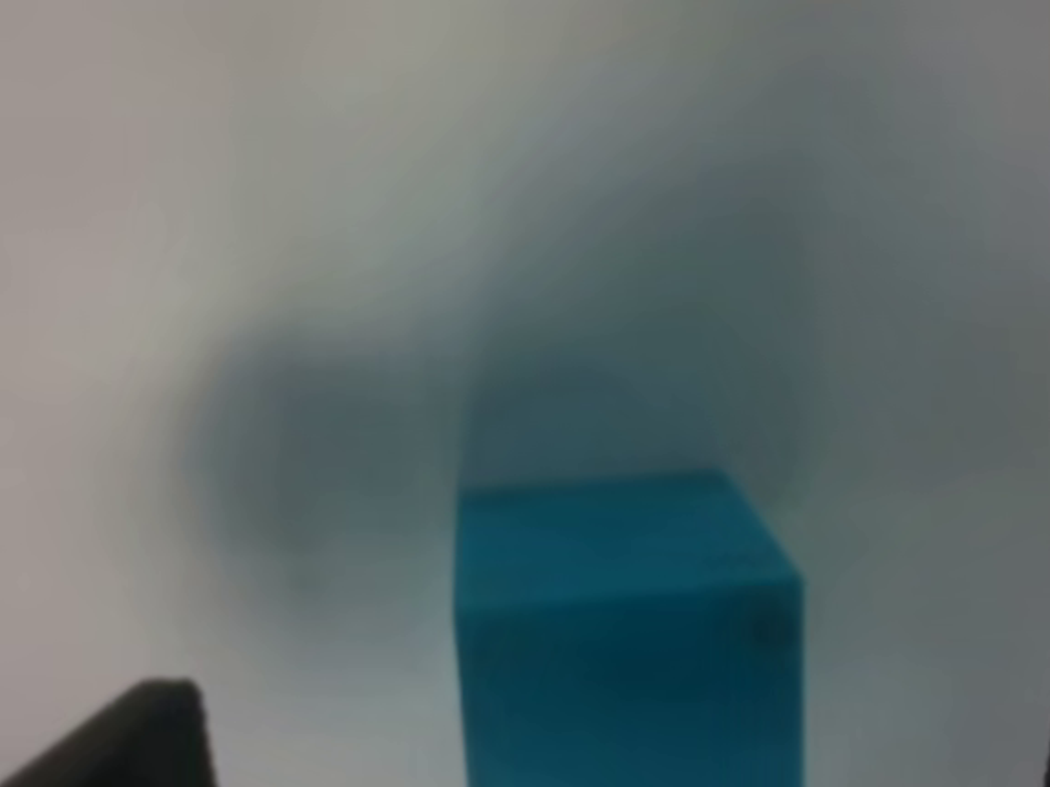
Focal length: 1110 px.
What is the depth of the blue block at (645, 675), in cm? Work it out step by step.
True size ≈ 3.9 cm
Opposite edges: (461, 675), (802, 675)
Size in pixels = 802 - 461 = 341 px
Depth = focal length · true size / size in pixels = 1110 · 3.9 / 341 = 12.7 cm
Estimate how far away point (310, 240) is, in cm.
14.9
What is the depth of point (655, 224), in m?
0.154
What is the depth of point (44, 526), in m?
0.153
